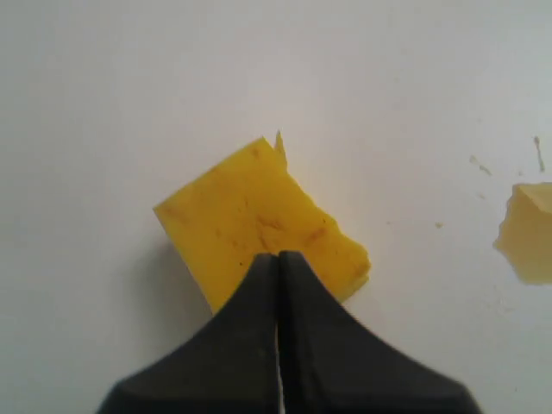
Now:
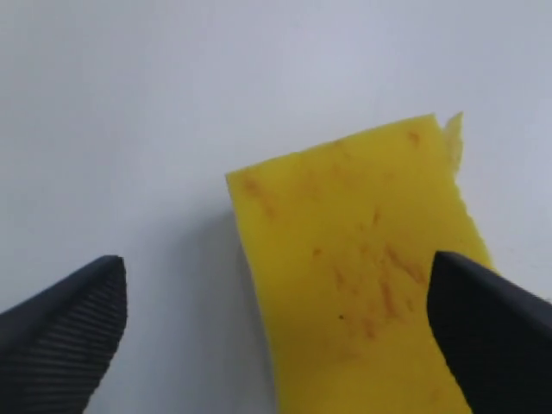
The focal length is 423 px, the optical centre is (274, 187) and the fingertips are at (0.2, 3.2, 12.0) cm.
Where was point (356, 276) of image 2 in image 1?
[243, 238]
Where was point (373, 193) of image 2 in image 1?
[240, 190]
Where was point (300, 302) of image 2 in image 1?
[215, 264]
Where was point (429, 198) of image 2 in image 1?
[273, 183]
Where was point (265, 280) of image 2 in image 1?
[192, 260]
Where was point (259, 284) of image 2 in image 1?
[189, 262]
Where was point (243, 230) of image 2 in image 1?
[172, 236]
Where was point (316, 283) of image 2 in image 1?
[222, 250]
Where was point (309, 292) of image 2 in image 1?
[219, 257]
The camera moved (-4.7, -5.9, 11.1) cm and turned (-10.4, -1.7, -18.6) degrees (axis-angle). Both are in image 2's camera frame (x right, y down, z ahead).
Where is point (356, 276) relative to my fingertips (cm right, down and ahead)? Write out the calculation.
Match in image 1: (243, 238)
Lens distortion: small
Corrected for the turn = (243, 238) rotated by (10.4, 1.7, 18.6) degrees = (253, 152)
Shift in y = 152 - 276 = -124 px
Pixels from centre = 152 - 187 = -35 px
Depth = (focal length * move down - pixels from centre * move ahead) / shift = (423 * (-5.9) - (-35) * 11.1) / (-124) = (-2495.7 - (-388.5)) / (-124) = -2107.2 / (-124) = 17.0 cm
Right of the camera = (x - centre x) * depth / focal length = (356 - 274) * 17.0 / 423 = 3.3 cm
Down from the camera = (y - centre y) * depth / focal length = (276 - 187) * 17.0 / 423 = 3.6 cm
From the fingertips = (right, down, depth) - fingertips = (3.3, 3.6, 17.0) - (0.2, 3.2, 12.0) = (3.1, 0.4, 5.0) cm
Is that point where the fingertips would close? no
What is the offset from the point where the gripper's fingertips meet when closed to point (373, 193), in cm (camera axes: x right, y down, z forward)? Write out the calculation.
Match in image 1: (240, 190)
Lens distortion: small
Corrected for the turn = (240, 190) rotated by (10.4, 1.7, 18.6) degrees = (265, 105)
Shift in x = 265 - 373 = -108 px
Pixels from centre = 265 - 274 = -9 px
Depth = (focal length * move right - pixels from centre * move ahead) / shift = (423 * (-4.7) - (-9) * 11.1) / (-108) = (-1988.1 - (-99.9)) / (-108) = -1888.2 / (-108) = 17.5 cm
Right of the camera = (x - centre x) * depth / focal length = (373 - 274) * 17.5 / 423 = 4.1 cm
Down from the camera = (y - centre y) * depth / focal length = (193 - 187) * 17.5 / 423 = 0.2 cm
From the fingertips = (right, down, depth) - fingertips = (4.1, 0.2, 17.5) - (0.2, 3.2, 12.0) = (3.9, -3.0, 5.5) cm
Is that point where the fingertips would close? no
